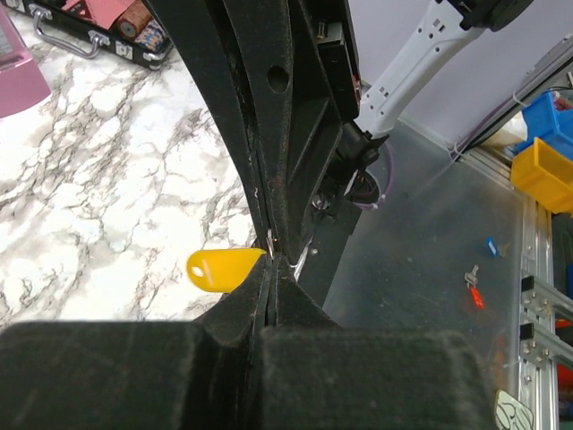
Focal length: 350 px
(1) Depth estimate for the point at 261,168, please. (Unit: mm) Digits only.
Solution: 145
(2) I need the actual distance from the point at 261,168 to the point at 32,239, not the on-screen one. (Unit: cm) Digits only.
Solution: 43.9
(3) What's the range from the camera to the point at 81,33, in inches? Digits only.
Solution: 23.5
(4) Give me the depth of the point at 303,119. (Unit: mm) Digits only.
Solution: 164
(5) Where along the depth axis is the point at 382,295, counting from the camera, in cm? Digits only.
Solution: 59.5
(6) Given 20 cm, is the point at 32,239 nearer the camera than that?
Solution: No
